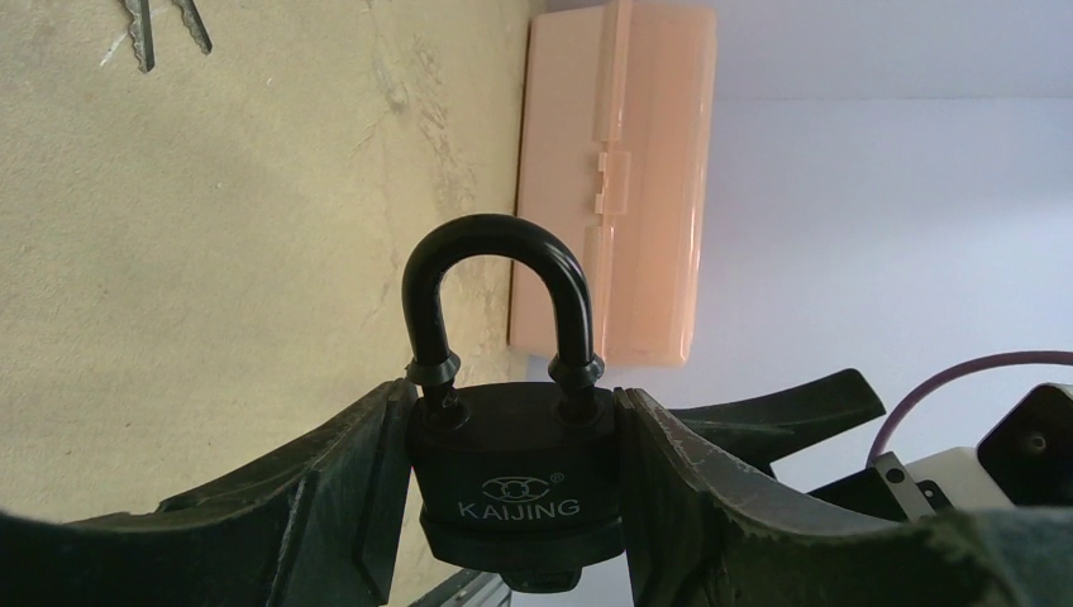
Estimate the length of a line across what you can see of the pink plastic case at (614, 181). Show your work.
Physical size ≈ 20.8 cm
Endpoints: (520, 174), (703, 189)
Size in pixels = √((703 - 520)² + (189 - 174)²) = 184 px
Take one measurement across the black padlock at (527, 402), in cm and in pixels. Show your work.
Physical size ≈ 4.9 cm
Endpoints: (414, 408), (611, 398)
Size in pixels = √((611 - 414)² + (408 - 398)²) = 197 px
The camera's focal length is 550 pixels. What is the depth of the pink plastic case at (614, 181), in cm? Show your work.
Depth = focal length · physical size / size in pixels = 550 · 20.8 / 184 = 62.2 cm
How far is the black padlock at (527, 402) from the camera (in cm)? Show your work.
Depth = focal length · physical size / size in pixels = 550 · 4.9 / 197 = 13.7 cm
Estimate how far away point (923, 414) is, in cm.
72.3
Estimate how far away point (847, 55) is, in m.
0.74
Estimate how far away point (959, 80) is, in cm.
75.5
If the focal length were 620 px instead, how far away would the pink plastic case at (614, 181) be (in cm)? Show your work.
Depth = focal length · physical size / size in pixels = 620 · 20.8 / 184 = 70.1 cm
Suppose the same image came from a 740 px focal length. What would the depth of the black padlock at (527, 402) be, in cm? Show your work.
Depth = focal length · physical size / size in pixels = 740 · 4.9 / 197 = 18.4 cm
